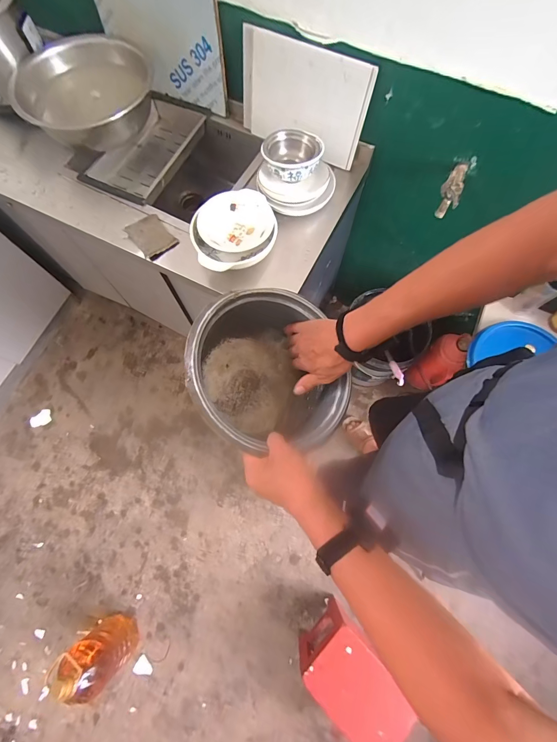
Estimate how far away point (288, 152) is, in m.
0.766
